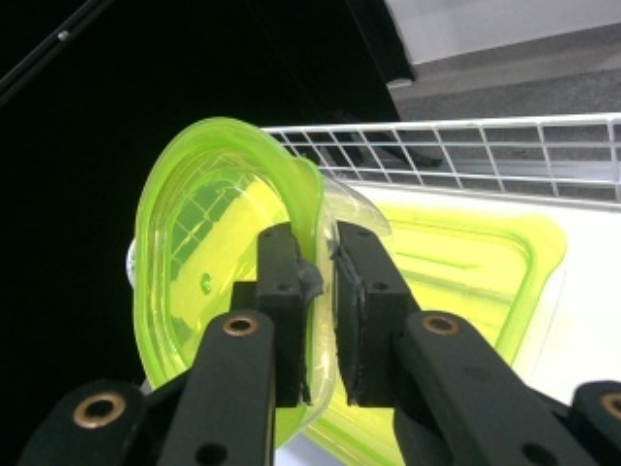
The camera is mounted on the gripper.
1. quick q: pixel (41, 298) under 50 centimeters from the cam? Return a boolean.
False
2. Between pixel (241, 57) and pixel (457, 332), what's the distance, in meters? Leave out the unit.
1.390
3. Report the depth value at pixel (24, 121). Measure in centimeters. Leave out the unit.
94.4
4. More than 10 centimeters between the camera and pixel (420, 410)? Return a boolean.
False
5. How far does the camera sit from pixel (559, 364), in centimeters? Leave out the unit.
17.6
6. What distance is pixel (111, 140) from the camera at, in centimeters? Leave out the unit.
108.5
